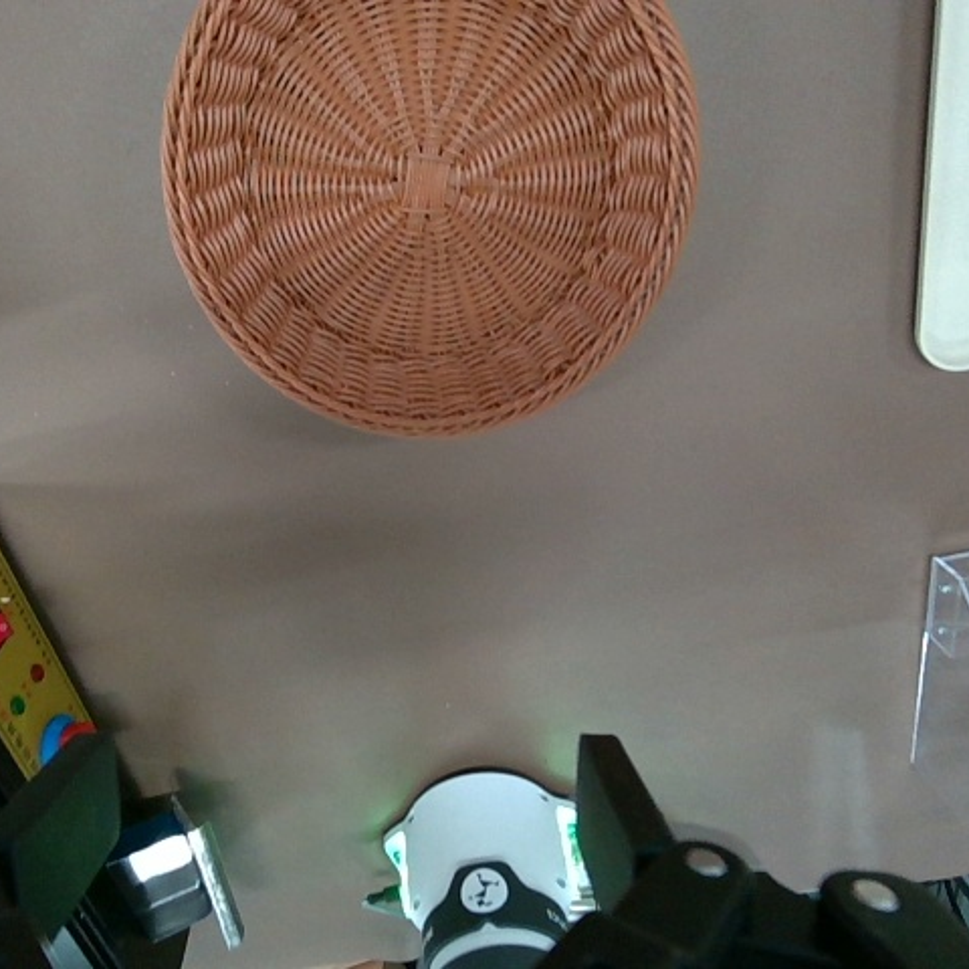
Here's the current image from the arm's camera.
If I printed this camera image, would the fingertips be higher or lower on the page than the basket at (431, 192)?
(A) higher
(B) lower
B

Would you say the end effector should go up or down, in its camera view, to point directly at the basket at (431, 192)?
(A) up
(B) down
A

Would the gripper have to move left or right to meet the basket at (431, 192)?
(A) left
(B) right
B

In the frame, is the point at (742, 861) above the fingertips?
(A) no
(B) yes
A

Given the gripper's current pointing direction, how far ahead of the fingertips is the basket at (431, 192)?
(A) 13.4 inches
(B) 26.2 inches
A

